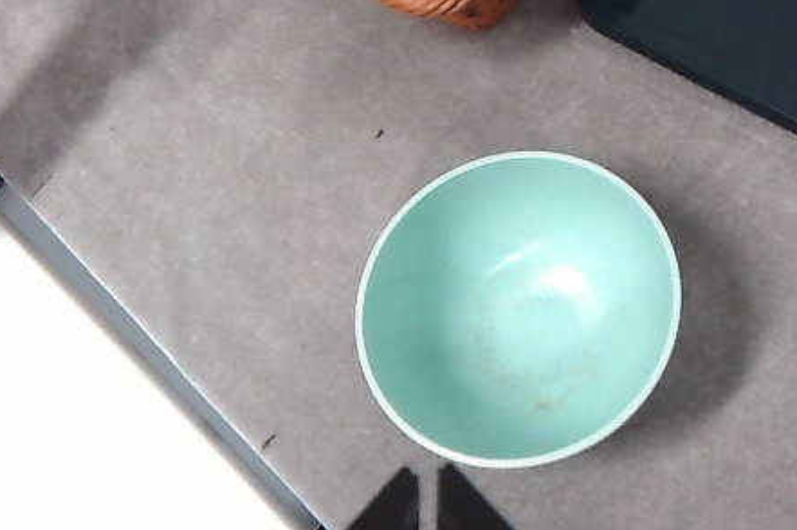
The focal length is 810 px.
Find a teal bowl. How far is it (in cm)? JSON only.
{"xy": [520, 296], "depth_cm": 34.4}
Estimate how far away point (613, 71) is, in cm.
37.0
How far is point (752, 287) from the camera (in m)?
0.320
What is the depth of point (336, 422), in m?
0.362
